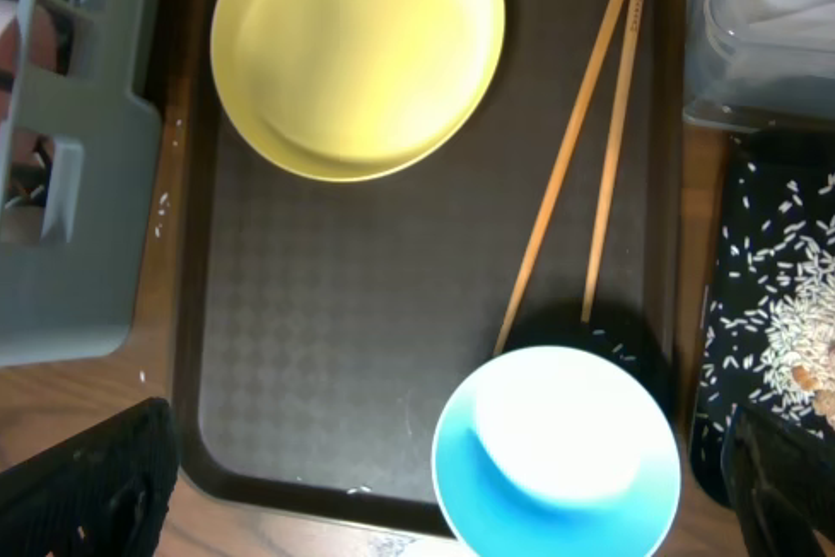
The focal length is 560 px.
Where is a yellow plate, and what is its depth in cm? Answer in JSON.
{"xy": [356, 38], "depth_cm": 34.8}
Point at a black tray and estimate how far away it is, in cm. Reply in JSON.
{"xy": [349, 281], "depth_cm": 34.4}
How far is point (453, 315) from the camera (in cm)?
33.0
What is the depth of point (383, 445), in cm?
33.4
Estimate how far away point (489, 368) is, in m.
0.279
